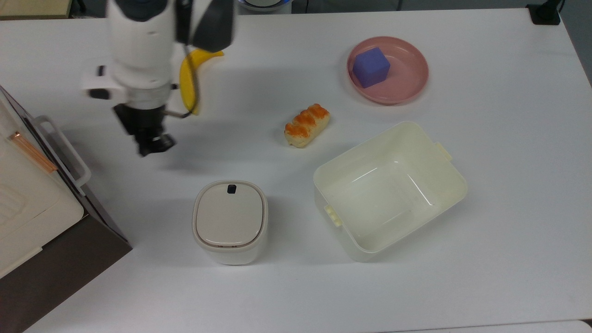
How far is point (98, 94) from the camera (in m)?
0.609
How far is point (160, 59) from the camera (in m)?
0.564
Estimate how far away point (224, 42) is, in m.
0.637
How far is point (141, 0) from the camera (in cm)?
51.1
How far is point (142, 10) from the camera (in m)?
0.507
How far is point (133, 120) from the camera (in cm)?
66.5
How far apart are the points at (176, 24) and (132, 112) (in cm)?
15.6
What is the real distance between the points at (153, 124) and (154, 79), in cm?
11.2
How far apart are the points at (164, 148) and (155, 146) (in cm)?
2.2
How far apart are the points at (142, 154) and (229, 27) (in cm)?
32.0
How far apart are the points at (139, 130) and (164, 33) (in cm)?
22.5
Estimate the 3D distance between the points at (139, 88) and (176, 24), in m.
0.108
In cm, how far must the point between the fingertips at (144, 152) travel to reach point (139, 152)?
1.4
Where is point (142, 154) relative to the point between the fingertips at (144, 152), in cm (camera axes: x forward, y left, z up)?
-1.4, -0.1, -0.5
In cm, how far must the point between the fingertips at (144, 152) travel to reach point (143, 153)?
1.6
